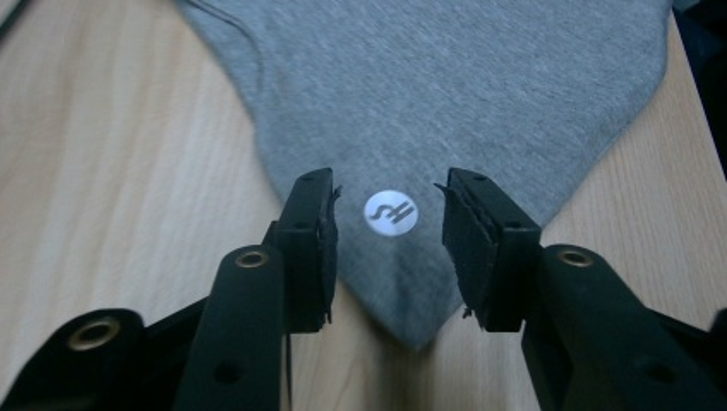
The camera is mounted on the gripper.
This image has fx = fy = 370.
(1) depth of the round white label
Answer in a sentence.
Solution: The round white label appears at a camera distance of 12.7 centimetres.
(2) Do you know how wide the round white label is? Answer in a sentence.
Solution: The physical width of the round white label comes out to 1.8 centimetres.
